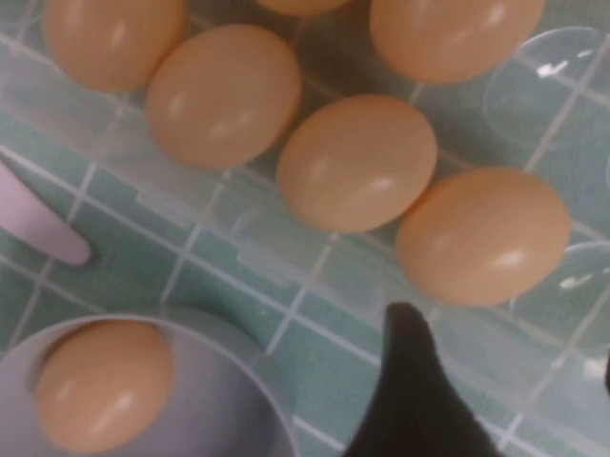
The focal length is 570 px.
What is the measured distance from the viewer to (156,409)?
0.206 metres

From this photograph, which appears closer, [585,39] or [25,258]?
[585,39]

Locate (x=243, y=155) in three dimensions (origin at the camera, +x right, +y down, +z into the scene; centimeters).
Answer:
(-1.7, -2.5, 18.0)

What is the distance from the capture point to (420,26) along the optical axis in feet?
0.523

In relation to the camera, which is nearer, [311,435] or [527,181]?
[527,181]

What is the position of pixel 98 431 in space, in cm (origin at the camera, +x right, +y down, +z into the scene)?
(-6.7, 6.7, 19.7)

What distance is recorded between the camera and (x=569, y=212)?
194 millimetres

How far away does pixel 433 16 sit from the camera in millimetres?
157

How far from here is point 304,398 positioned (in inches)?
8.81

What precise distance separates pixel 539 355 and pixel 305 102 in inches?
4.71

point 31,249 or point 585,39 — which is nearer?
point 585,39

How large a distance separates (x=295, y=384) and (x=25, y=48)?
6.32 inches

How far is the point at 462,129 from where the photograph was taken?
195 millimetres

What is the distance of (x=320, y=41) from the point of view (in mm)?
199

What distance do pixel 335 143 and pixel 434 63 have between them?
0.117 feet

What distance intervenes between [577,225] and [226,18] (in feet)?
0.455

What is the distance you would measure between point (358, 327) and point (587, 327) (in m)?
0.078

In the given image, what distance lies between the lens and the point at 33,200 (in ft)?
0.745

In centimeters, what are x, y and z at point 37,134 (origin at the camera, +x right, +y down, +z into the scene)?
(-10.0, -3.9, 22.4)

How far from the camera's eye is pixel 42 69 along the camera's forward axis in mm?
210

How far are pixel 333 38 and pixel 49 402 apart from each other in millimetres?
158
